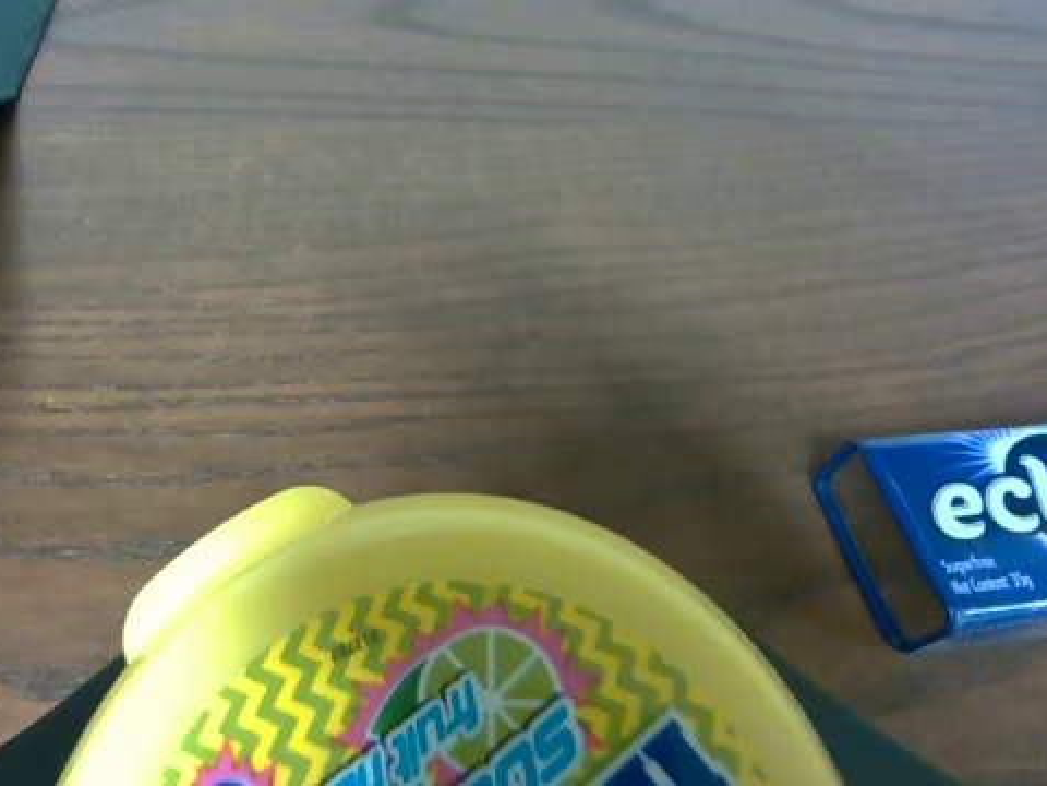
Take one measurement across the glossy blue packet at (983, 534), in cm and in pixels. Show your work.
Physical span ≈ 4.0 cm
Endpoints: (973, 431), (993, 634)
Span in the image = √((993 − 973)² + (634 − 431)²) = 204 px
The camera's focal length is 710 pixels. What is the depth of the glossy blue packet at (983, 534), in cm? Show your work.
Distance from the camera = focal length × physical span ÷ span in the image = 710 × 4.0 ÷ 204 = 13.9 cm
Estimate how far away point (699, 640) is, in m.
0.06
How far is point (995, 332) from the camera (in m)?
0.19
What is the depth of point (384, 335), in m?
0.18
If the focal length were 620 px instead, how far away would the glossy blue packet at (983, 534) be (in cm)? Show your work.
Distance from the camera = focal length × physical span ÷ span in the image = 620 × 4.0 ÷ 204 = 12.2 cm
